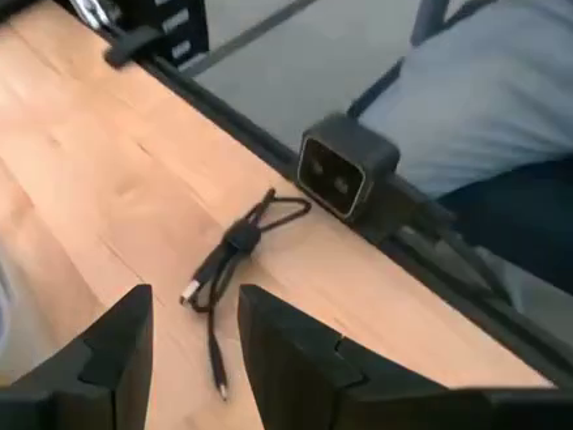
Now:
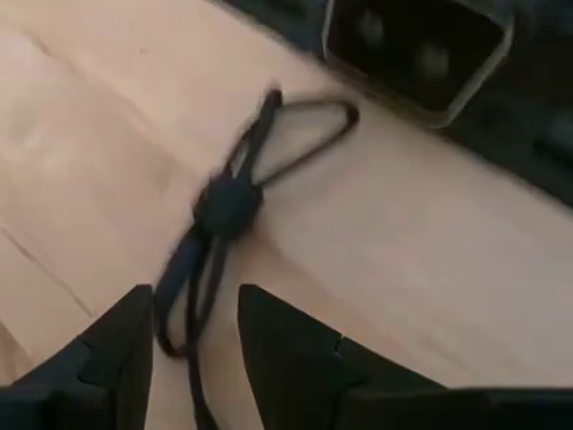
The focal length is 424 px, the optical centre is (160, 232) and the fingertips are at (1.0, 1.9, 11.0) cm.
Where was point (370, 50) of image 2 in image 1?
[316, 178]
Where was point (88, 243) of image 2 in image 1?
[155, 253]
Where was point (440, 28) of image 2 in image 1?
[344, 172]
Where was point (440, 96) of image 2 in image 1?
[346, 203]
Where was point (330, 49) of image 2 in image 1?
[300, 177]
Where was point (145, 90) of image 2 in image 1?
[201, 182]
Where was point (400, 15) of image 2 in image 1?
[328, 164]
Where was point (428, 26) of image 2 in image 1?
[339, 171]
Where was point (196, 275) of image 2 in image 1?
[219, 272]
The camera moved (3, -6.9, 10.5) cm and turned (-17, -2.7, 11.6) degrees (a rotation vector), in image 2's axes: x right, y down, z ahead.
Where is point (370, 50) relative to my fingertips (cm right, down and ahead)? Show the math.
In image 1: (316, 178)
Lens distortion: small
Without the rotation = (316, 178) rotated by (17, 2.7, -11.6) degrees = (327, 1)
Shift in y = 1 - 50 = -49 px
Pixels from centre = 1 - 232 = -231 px
Depth = (focal length × move down - pixels from centre × move ahead) / shift = (424 × (-6.9) - (-231) × 10.5) / (-49) = (-2925.6 - (-2425.5)) / (-49) = -500.1 / (-49) = 10.2 cm
Right of the camera = (x - centre x) × depth / focal length = (370 - 160) × 10.2 / 424 = 5.1 cm
Down from the camera = (y - centre y) × depth / focal length = (50 - 232) × 10.2 / 424 = -4.4 cm
From the fingertips = (right, down, depth) - fingertips = (5.1, -4.4, 10.2) - (1.0, 1.9, 11.0) = (4.1, -6.3, -0.8) cm
If I closed now, would that point be between the fingertips? no
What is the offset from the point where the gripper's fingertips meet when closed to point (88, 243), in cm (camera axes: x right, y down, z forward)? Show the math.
In image 1: (155, 253)
Lens distortion: small
Without the rotation = (155, 253) rotated by (17, 2.7, -11.6) degrees = (167, 124)
Shift in y = 124 - 243 = -119 px
Pixels from centre = 124 - 232 = -108 px
Depth = (focal length × move down - pixels from centre × move ahead) / shift = (424 × (-6.9) - (-108) × 10.5) / (-119) = (-2925.6 - (-1134)) / (-119) = -1791.6 / (-119) = 15.1 cm
Right of the camera = (x - centre x) × depth / focal length = (88 - 160) × 15.1 / 424 = -2.6 cm
Down from the camera = (y - centre y) × depth / focal length = (243 - 232) × 15.1 / 424 = 0.4 cm
From the fingertips = (right, down, depth) - fingertips = (-2.6, 0.4, 15.1) - (1.0, 1.9, 11.0) = (-3.6, -1.5, 4.1) cm
If I closed now, would that point be between the fingertips? no
